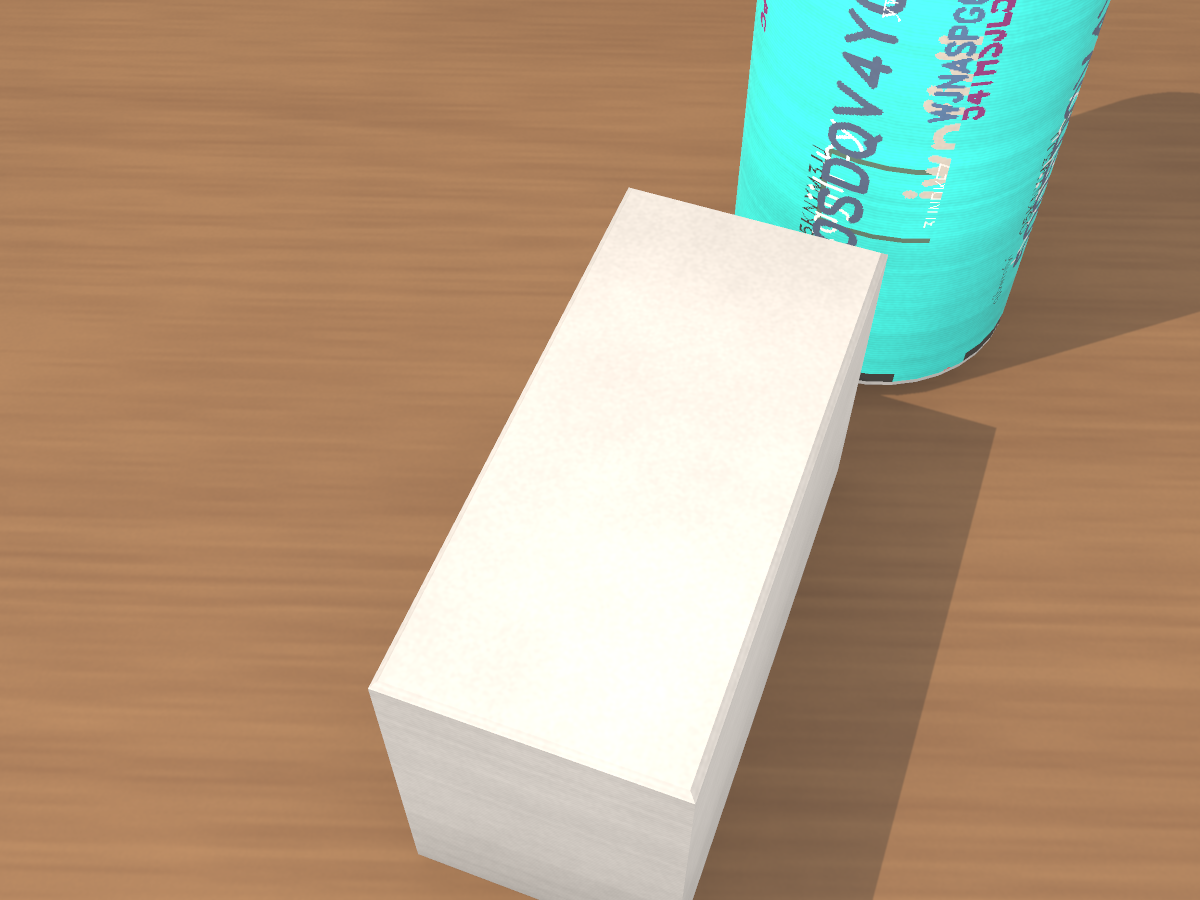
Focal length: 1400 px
The vector from the block located at x=629, y=559 to the surface at x=1105, y=39 has a length of two hundred fifteen millimetres.
The vector from the surface at x=672, y=385 to the surface at x=522, y=848 has a length of sixty-six millimetres.
The vector from the surface at x=248, y=418 to the surface at x=743, y=668 has a length of one hundred twenty-seven millimetres.
The vector from the surface at x=882, y=302 to the surface at x=78, y=460 has a length of one hundred forty-five millimetres.
